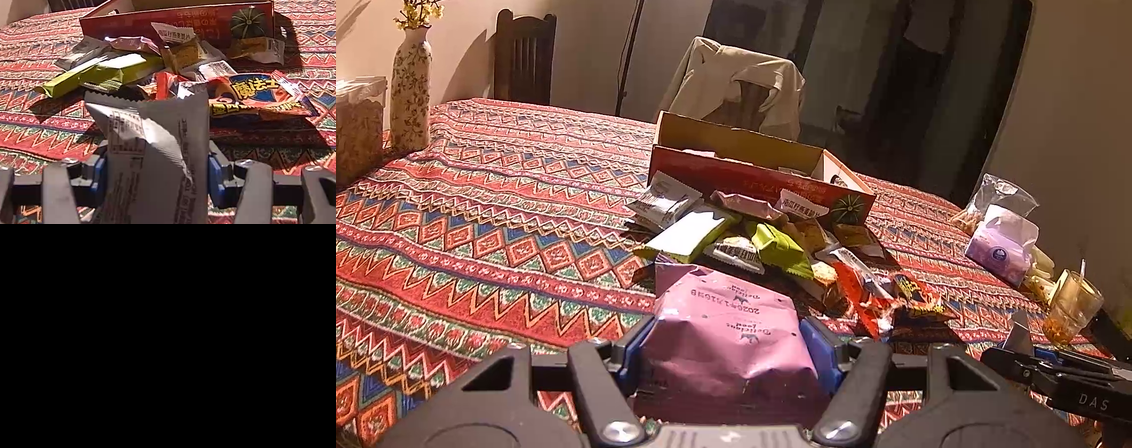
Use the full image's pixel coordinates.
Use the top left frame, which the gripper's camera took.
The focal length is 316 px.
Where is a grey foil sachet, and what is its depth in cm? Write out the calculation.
Location: (153, 149)
Edges: (107, 164), (206, 158)
Size in the image = √((206 − 107)² + (164 − 158)²) = 99 px
Actual size ≈ 3.7 cm
Distance from the camera = focal length × actual size ÷ size in the image = 316 × 3.7 ÷ 99 = 11.8 cm
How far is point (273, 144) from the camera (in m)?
0.262
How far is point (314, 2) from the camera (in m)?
0.633
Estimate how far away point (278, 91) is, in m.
0.295
